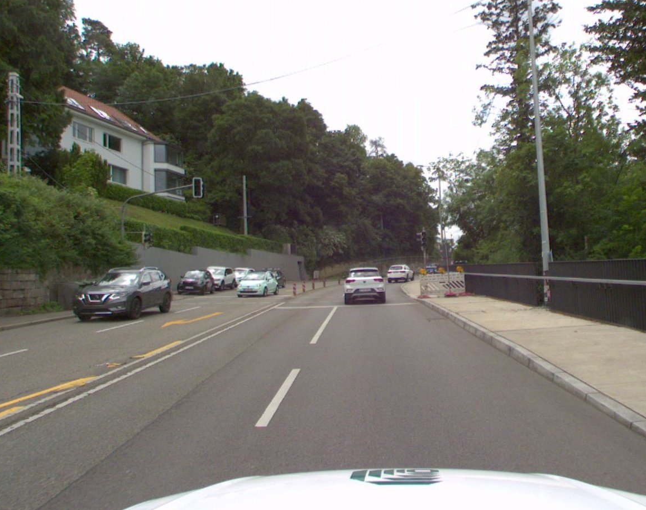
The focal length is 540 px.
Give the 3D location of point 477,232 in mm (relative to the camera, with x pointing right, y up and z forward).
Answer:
(12270, 1768, 41410)

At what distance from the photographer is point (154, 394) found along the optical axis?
282 inches

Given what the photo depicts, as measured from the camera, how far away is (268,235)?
6531 cm

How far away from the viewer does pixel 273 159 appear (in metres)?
64.1

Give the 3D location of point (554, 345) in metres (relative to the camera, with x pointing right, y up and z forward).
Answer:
(3.70, -1.43, 8.23)

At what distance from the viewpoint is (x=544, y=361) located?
23.6ft

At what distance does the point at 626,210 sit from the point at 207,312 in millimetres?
16390

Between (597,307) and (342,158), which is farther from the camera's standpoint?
(342,158)

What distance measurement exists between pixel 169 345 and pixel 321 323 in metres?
4.64

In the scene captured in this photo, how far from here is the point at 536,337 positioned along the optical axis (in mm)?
9315

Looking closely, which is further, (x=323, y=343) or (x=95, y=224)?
(x=95, y=224)

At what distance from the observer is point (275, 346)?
1109cm

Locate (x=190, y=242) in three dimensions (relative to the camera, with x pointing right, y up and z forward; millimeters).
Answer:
(-9886, 914, 42944)

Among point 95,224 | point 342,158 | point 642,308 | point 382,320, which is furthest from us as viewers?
point 342,158

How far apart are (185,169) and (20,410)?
2717 inches

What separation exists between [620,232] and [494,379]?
14852 millimetres

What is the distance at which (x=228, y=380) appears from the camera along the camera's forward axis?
25.3 ft

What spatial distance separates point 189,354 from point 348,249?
61947 millimetres

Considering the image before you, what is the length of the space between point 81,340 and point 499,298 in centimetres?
1326

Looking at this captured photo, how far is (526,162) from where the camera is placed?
22.2m

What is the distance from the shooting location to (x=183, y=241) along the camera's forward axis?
41.8m

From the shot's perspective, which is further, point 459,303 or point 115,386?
point 459,303

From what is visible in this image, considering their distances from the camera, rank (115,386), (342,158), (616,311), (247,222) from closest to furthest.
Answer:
(115,386)
(616,311)
(247,222)
(342,158)
